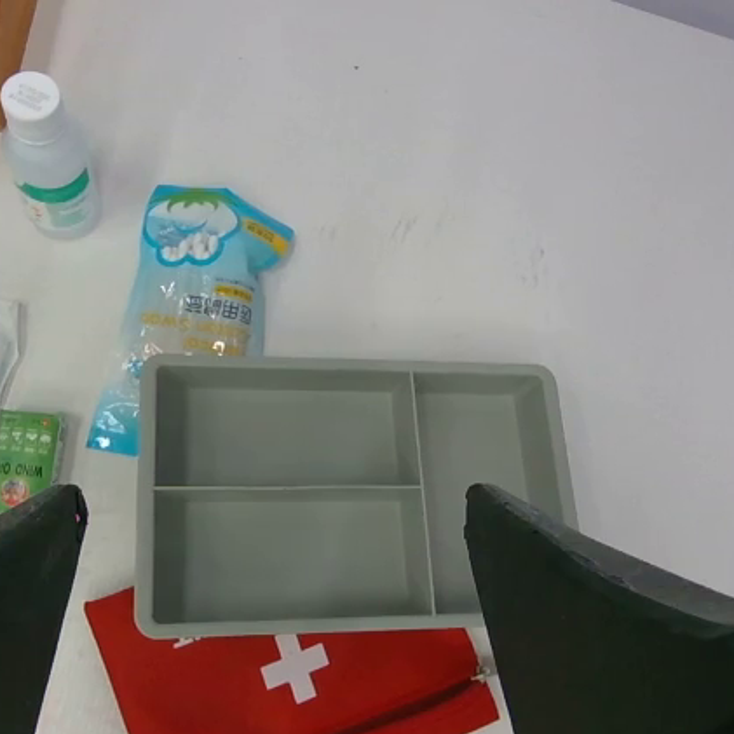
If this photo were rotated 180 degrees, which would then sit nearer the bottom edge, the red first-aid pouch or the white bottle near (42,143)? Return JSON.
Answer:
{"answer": "the white bottle"}
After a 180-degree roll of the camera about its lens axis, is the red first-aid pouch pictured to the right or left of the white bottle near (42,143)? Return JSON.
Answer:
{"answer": "left"}
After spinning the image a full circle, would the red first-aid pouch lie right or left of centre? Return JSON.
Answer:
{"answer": "left"}
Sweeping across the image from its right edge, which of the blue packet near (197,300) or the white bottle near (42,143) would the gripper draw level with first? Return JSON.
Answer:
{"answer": "the blue packet"}
